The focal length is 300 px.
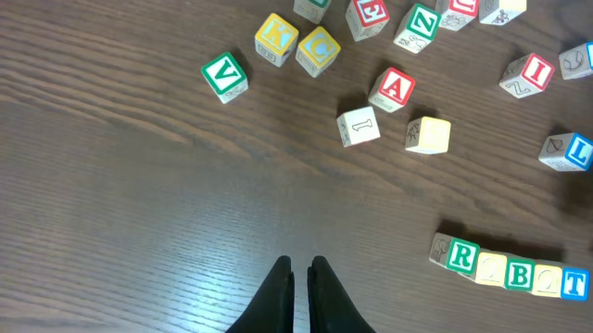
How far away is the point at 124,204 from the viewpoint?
0.281 metres

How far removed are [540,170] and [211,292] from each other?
1.223 feet

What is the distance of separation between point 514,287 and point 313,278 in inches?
12.11

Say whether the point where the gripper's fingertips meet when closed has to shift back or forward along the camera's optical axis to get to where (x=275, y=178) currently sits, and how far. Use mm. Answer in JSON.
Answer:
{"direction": "forward", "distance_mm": 203}

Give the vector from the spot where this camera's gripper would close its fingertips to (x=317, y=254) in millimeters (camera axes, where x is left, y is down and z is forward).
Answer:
(-19, 54, 204)

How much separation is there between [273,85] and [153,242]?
191mm

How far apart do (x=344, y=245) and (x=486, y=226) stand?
0.519ft

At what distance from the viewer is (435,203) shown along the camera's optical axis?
315mm

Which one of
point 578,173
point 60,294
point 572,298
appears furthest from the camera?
point 578,173

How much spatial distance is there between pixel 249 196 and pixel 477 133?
9.90 inches

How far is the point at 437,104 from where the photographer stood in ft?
1.048

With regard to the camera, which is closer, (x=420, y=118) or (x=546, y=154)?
(x=420, y=118)

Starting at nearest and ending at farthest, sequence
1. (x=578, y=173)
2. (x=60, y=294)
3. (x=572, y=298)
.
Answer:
1. (x=60, y=294)
2. (x=572, y=298)
3. (x=578, y=173)

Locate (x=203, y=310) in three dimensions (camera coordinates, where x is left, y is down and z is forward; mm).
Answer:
(91, 137, 286)

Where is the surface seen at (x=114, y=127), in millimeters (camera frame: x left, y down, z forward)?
(175, -38, 283)

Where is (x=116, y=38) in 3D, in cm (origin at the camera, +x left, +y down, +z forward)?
(17.5, -12.4, 28.6)

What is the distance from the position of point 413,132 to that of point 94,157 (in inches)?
12.06

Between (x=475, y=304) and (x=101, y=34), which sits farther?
(x=475, y=304)

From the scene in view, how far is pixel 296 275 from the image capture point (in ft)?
0.973

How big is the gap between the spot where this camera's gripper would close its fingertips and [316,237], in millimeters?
209

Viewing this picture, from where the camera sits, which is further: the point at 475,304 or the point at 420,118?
the point at 475,304

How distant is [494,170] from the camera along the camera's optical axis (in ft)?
1.063

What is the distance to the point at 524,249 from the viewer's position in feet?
1.065

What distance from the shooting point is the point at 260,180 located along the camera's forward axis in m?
0.296

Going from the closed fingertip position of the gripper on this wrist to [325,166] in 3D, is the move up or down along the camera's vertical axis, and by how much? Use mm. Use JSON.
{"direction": "up", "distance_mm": 35}

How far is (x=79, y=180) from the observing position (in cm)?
27.8

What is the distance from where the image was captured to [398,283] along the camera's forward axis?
30.8 cm
